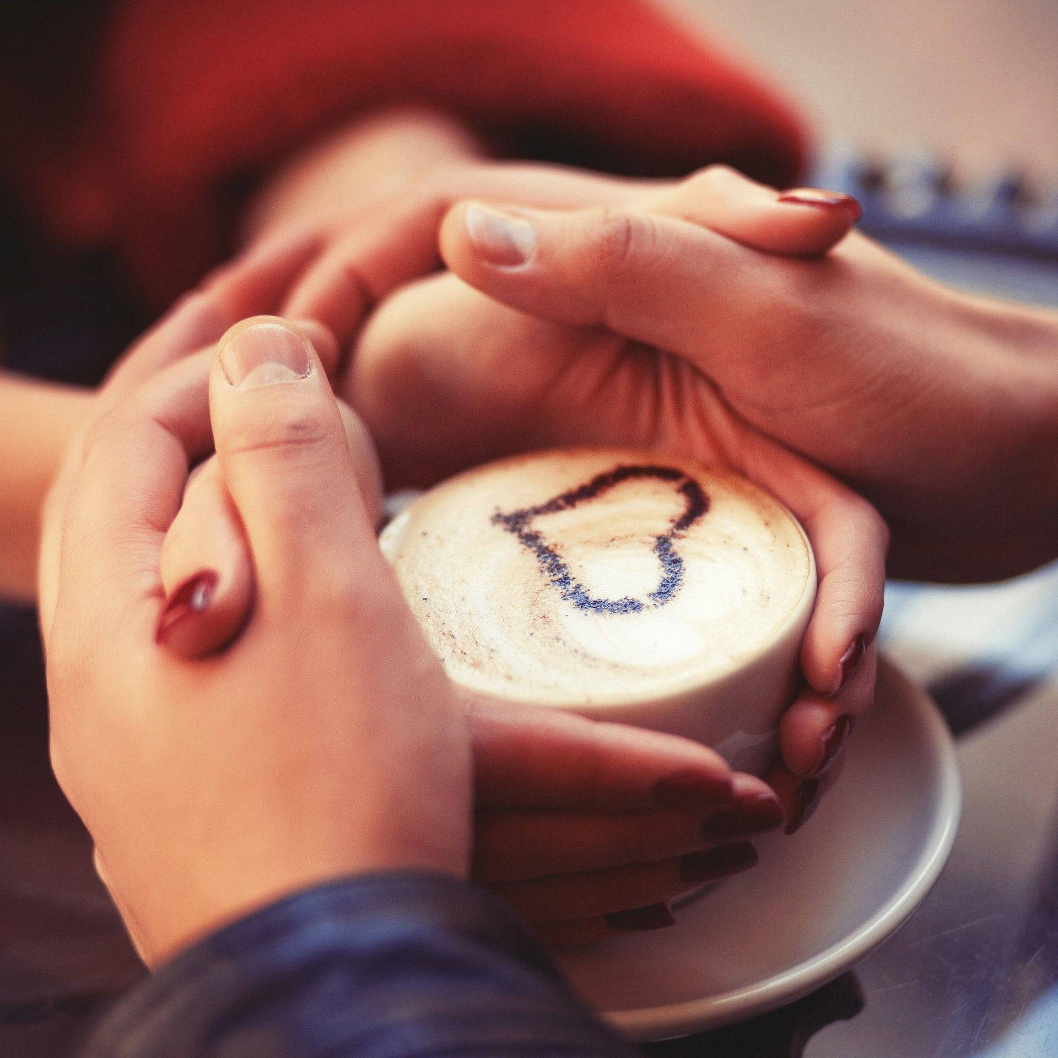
**Question:** Please determine how far apart the white saucer @ column 799, row 888 and the coffee cup @ column 615, row 592 are. A rough figure will do. Spell it out.
**Answer:** Eight centimetres.

**Question:** How far away does the spot at column 838, row 340 sit from the point where this was shot? A rough figure will do. Spell it out.
**Answer:** Thirty-six centimetres.

**Question:** In this picture, how far from the camera is the white saucer @ column 799, row 888? A rough figure will do. Spell it out.
**Answer:** Thirty-two centimetres.

**Question:** Which one is more in the foreground, the spot at column 901, row 638 or the spot at column 859, row 297?
**Answer:** The spot at column 859, row 297.

**Question:** Give me the depth of the coffee cup @ column 615, row 592. A rough figure will do. Spell it out.
**Answer:** Thirty-three centimetres.

**Question:** What's the distance from my viewpoint to the spot at column 951, row 333? A rough figure will do. Spell it out.
**Answer:** Thirty-eight centimetres.

**Question:** Please give distance of the spot at column 901, row 638 from the spot at column 859, row 297. A rough figure will do. Spell it out.
**Answer:** Eleven centimetres.

